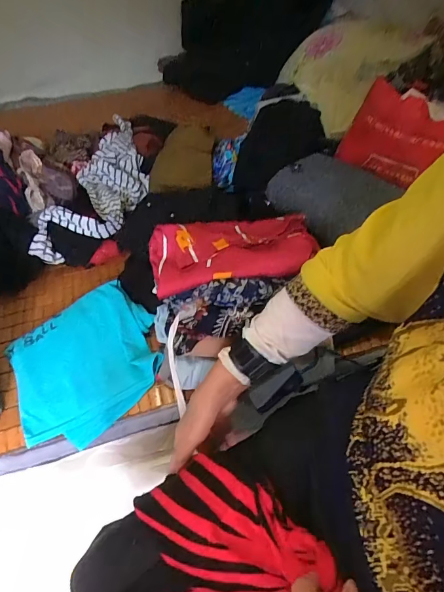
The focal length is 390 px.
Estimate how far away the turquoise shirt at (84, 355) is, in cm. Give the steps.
Edges: (18, 410), (154, 320)
Physical size ≈ 27.6 cm
Apparent size = √((154 - 18)² + (410 - 320)²) = 163 px
Depth = focal length · physical size / apparent size = 390 · 27.6 / 163 = 66.0 cm
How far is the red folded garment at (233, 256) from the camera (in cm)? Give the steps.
Edges: (151, 267), (313, 237)
Physical size ≈ 25.6 cm
Apparent size = √((313 - 151)² + (267 - 237)²) = 165 px
Depth = focal length · physical size / apparent size = 390 · 25.6 / 165 = 60.5 cm
